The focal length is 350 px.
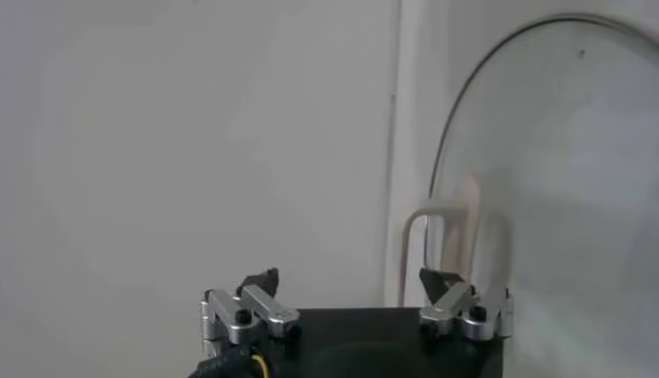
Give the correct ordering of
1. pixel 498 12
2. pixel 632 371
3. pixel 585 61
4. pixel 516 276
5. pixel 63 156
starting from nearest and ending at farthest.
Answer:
1. pixel 632 371
2. pixel 585 61
3. pixel 516 276
4. pixel 498 12
5. pixel 63 156

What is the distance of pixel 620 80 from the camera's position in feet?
0.46

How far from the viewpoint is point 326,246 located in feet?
2.00

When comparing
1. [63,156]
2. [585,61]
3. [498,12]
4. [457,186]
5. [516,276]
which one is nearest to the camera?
[585,61]

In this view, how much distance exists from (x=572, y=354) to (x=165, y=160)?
0.58 metres

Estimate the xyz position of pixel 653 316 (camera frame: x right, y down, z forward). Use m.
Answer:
(0.117, 0.046, 0.125)

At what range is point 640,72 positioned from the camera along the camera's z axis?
0.13 meters

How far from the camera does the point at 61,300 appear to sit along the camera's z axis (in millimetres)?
606

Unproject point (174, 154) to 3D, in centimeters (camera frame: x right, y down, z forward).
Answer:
(-25.3, -5.7, 57.8)

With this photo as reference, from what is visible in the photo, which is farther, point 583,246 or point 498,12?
point 498,12

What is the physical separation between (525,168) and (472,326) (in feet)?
0.33

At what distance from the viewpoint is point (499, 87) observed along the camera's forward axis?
22.9cm

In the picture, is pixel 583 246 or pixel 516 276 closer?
pixel 583 246

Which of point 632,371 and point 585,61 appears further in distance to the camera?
point 585,61

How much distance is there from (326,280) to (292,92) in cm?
32.3

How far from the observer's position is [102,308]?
0.61m

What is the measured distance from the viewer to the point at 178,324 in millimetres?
620

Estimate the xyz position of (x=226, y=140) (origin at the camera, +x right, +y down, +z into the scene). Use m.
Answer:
(-0.168, -0.079, 0.577)

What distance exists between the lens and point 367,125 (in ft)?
1.90

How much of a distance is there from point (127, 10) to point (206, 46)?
12.9cm

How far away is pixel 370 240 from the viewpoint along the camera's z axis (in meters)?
0.61

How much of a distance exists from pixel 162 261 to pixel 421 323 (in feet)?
1.82

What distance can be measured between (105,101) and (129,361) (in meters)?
0.45
